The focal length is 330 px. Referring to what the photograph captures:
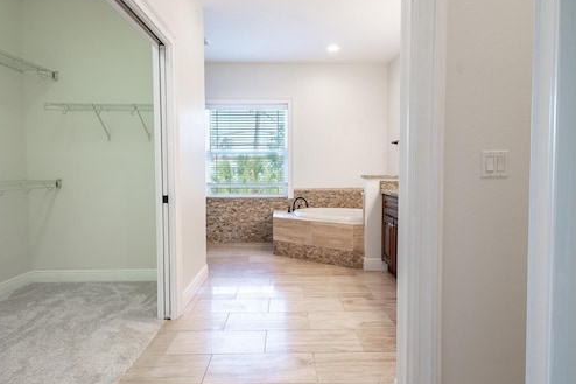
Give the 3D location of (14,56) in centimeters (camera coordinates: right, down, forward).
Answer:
(-245, -121, 279)

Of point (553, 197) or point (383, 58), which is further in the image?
point (383, 58)

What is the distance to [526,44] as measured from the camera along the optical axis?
57.6 inches

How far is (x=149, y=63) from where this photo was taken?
3.14 m

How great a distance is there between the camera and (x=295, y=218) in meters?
4.31

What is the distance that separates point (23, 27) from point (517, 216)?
4145 millimetres

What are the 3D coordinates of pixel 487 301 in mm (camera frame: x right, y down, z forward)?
(877, 481, 1551)

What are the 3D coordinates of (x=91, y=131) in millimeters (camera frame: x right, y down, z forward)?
(-1936, -596, 3140)

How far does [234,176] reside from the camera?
5176mm

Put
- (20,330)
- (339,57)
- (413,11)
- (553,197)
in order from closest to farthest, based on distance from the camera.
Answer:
1. (553,197)
2. (413,11)
3. (20,330)
4. (339,57)

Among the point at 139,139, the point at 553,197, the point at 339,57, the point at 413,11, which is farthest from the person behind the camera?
the point at 339,57

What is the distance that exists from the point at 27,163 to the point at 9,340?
5.60 feet

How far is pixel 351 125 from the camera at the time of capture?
203 inches

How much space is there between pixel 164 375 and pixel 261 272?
188 centimetres

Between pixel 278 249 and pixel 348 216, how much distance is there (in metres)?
1.04

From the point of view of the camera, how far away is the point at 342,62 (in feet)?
16.6

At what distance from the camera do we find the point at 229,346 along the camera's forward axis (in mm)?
2170

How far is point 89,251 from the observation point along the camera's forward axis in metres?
3.21

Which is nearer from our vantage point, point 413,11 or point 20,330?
point 413,11

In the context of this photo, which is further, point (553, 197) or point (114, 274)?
point (114, 274)

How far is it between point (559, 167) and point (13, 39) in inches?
158

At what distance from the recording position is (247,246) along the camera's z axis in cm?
487

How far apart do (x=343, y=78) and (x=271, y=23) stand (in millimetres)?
1810
